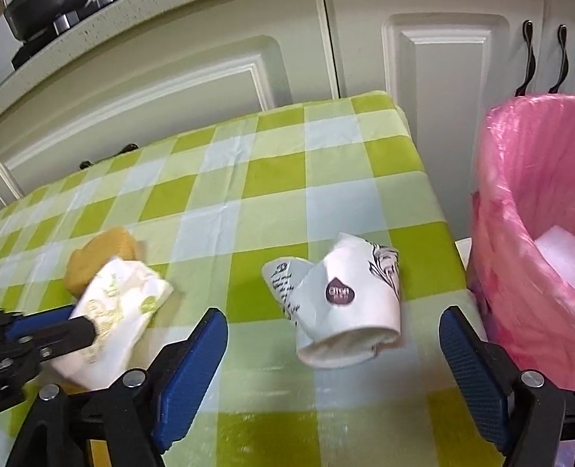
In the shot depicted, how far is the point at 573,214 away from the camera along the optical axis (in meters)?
0.23

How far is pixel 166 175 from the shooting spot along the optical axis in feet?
1.13

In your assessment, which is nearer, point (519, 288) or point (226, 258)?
point (519, 288)

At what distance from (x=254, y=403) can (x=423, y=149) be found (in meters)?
0.41

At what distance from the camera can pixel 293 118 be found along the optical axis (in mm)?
356

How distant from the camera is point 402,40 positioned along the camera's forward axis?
0.33 metres

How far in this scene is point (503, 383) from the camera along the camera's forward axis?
0.06 m

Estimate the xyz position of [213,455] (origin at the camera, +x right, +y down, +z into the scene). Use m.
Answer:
(-0.045, 0.119, 0.144)

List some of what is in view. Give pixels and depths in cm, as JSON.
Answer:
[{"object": "table", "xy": [332, 452], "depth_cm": 13.4}, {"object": "green-printed cup", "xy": [113, 319], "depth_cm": 17.9}, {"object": "bin", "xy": [569, 357], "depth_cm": 8.6}]

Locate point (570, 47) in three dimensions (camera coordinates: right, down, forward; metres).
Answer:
(0.390, -0.271, 0.271)

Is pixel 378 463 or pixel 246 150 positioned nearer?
pixel 378 463

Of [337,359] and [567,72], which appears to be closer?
[337,359]

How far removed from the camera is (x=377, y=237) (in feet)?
0.71

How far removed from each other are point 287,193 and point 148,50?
272mm

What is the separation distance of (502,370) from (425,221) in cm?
15.8

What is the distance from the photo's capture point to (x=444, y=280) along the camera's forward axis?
0.18 meters

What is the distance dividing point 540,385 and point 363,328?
7.8cm

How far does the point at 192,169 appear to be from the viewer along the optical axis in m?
0.34
